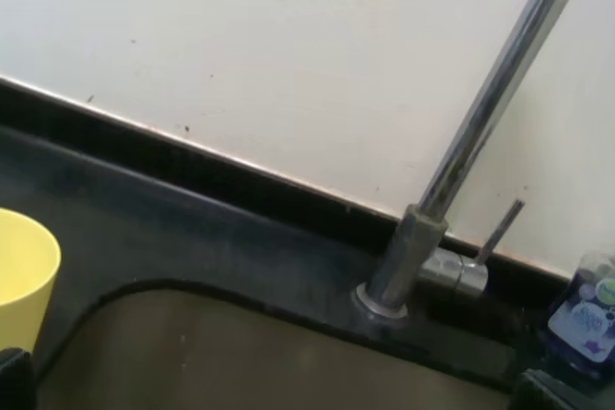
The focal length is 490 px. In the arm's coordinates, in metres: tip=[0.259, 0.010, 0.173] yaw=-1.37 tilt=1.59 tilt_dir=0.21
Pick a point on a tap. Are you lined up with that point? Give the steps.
Tap: at (467, 137)
Going straight down, the gripper lands: below the picture
Error right in the picture ≈ 0.147 m
Error up in the picture ≈ 0.285 m
Picture right, in the arm's axes = (cos(yaw), sin(yaw)) = (cos(-1.37), sin(-1.37)) = (0.199, -0.980)
Picture up, in the arm's axes = (-sin(yaw), cos(yaw)) = (0.980, 0.199)
Move = error right × picture right + error up × picture up = 0.147 × (0.199, -0.980) + 0.285 × (0.980, 0.199) = (0.309, -0.087) m
Target = tip + move = (0.259, 0.010) + (0.309, -0.087) = (0.568, -0.077) m
Length of the move = √(0.309² + (-0.087)²) = 0.321 m
Lined up (within 0.02 m)? 0.321 ≥ 0.02, so no
